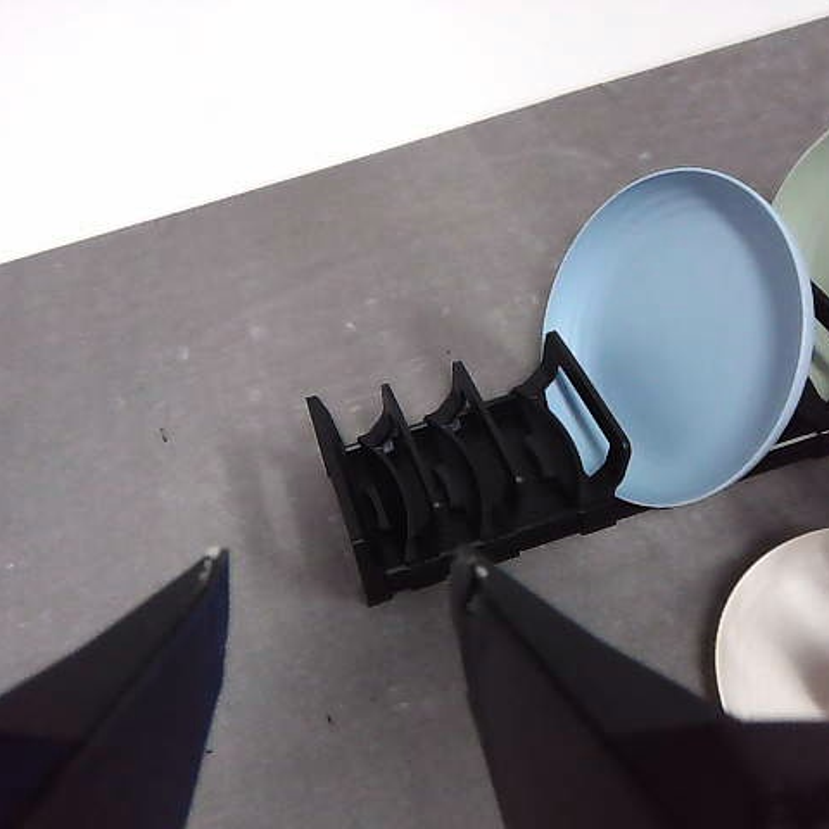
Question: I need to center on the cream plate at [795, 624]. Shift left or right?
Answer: Right

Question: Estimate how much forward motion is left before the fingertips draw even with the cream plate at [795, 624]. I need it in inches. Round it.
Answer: 11in

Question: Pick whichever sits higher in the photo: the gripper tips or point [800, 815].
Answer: The gripper tips

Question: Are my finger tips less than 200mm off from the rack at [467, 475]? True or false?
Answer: False

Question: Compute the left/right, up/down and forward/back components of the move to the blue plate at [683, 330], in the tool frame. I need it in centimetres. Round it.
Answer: 21cm to the right, 5cm down, 36cm forward

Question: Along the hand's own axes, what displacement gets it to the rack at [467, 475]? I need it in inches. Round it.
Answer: 3in to the right, 6in down, 15in forward

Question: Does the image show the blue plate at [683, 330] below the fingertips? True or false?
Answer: False

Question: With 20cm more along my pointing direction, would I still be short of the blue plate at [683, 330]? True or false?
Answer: True

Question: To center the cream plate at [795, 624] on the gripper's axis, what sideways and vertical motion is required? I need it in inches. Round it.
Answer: 10in to the right, 8in down

